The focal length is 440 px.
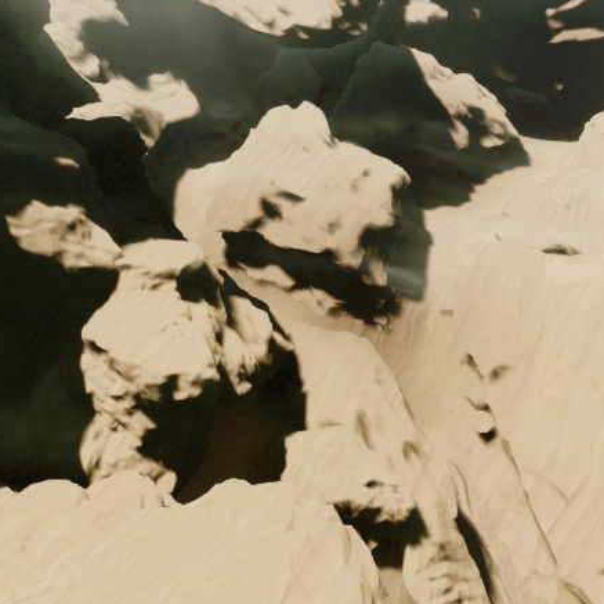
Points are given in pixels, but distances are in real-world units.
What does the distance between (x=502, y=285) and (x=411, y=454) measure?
53.8 ft

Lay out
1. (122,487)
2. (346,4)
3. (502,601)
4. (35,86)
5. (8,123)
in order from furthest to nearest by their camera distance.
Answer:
(346,4), (35,86), (502,601), (8,123), (122,487)

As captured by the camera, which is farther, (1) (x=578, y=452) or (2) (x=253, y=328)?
(1) (x=578, y=452)

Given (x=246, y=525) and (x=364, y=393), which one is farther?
(x=364, y=393)

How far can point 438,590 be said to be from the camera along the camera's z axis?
19.3 m

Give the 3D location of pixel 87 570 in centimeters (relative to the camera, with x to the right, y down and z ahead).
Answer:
(-599, 749, 1173)

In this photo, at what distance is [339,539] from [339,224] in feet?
79.3

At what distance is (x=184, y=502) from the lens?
25938 millimetres

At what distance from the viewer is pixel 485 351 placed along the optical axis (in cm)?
2972

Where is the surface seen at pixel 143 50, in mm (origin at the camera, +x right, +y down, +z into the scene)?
(-19559, -30614, 54557)

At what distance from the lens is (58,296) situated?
19.4 meters

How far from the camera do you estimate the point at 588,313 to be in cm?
2978

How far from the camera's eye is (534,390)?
1118 inches

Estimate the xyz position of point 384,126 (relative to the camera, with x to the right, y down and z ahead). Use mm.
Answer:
(9443, -20153, 52648)

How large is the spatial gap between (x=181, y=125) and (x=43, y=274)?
34060mm

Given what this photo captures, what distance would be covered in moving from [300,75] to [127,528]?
209ft

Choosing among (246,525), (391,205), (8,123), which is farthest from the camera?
(391,205)

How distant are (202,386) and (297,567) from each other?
7.27 metres

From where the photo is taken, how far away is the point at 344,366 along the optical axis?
83.0 ft

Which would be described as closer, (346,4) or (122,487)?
(122,487)

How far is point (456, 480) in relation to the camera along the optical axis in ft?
91.5

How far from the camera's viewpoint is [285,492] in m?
16.4

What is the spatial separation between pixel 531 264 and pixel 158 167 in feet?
115
